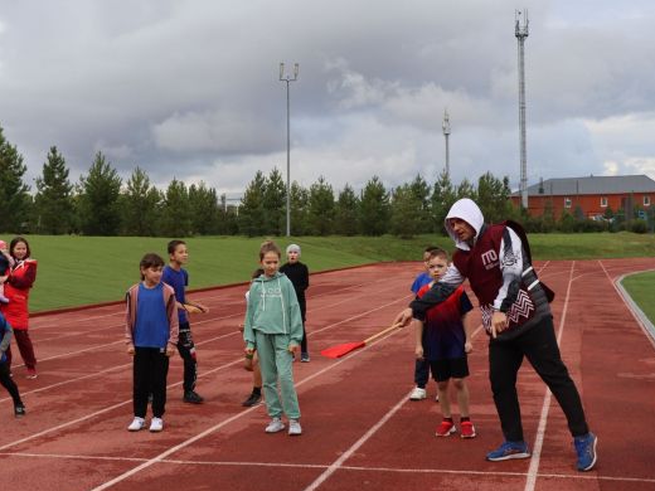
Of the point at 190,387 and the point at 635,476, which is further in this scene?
the point at 190,387

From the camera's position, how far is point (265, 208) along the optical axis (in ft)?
245

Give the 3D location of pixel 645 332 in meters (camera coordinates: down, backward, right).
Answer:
(1.68, -16.14, 6.11)

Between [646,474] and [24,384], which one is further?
[24,384]

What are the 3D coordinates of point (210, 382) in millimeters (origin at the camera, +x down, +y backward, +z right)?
(1785, -10712, -1523)

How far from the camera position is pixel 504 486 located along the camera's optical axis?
5821 mm

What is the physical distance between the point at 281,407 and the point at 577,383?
4.46 meters

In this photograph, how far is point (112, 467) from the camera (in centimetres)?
636

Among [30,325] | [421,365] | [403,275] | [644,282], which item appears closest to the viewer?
[421,365]

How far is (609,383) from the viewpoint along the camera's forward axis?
10451 mm

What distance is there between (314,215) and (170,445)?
6860 cm

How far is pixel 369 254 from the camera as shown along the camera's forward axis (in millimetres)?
58194

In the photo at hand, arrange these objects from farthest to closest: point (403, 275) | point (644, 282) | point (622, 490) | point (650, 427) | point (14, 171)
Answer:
point (14, 171)
point (403, 275)
point (644, 282)
point (650, 427)
point (622, 490)

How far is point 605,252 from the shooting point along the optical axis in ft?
213

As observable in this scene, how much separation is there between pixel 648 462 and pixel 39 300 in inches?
794

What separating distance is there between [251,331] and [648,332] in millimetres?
10830

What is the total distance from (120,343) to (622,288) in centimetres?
1972

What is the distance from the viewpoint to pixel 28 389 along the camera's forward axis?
1011 centimetres

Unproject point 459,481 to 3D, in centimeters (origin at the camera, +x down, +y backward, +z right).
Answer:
(170, -597, 94)

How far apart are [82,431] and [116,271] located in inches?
1041

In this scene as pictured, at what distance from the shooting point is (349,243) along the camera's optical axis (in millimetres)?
62041

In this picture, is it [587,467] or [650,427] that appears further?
[650,427]

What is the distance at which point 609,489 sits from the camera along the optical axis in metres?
5.76
